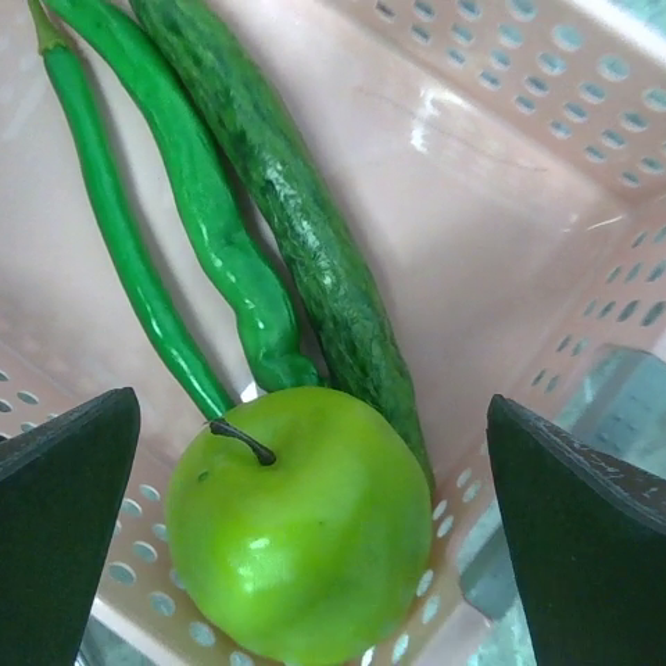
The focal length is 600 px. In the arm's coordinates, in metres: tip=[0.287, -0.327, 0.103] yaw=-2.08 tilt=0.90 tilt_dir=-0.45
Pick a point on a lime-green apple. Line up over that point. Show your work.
Lime-green apple: at (305, 543)
Spot straight below the gripper: (324, 396)
Gap right in the image ≈ -0.001 m
Gap up in the image ≈ -0.035 m
Image right, in the arm's axes = (cos(yaw), sin(yaw)) = (cos(-2.08), sin(-2.08)) = (-0.487, -0.873)
Image up, in the arm's axes = (-sin(yaw), cos(yaw)) = (0.873, -0.487)
Move = gap right × image right + gap up × image up = -0.001 × (-0.487, -0.873) + (-0.035) × (0.873, -0.487) = (-0.030, 0.018) m
Target = tip + move = (0.287, -0.327) + (-0.030, 0.018) = (0.257, -0.309) m
Distance to move = √((-0.030)² + 0.018²) = 0.035 m
Lined up before moving (within 0.02 m)? 0.035 ≥ 0.02, so no
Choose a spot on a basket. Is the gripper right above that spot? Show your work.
Basket: at (473, 167)
Spot straight below the gripper: (324, 396)
Gap right in the image ≈ 0.053 m
Gap up in the image ≈ 0.084 m
Image right, in the arm's axes = (cos(yaw), sin(yaw)) = (cos(-2.08), sin(-2.08)) = (-0.487, -0.873)
Image up, in the arm's axes = (-sin(yaw), cos(yaw)) = (0.873, -0.487)
Move = gap right × image right + gap up × image up = 0.053 × (-0.487, -0.873) + 0.084 × (0.873, -0.487) = (0.048, -0.087) m
Target = tip + move = (0.287, -0.327) + (0.048, -0.087) = (0.335, -0.414) m
Distance to move = √(0.048² + (-0.087)²) = 0.099 m
Lined up (within 0.02 m)? 0.099 ≥ 0.02, so no
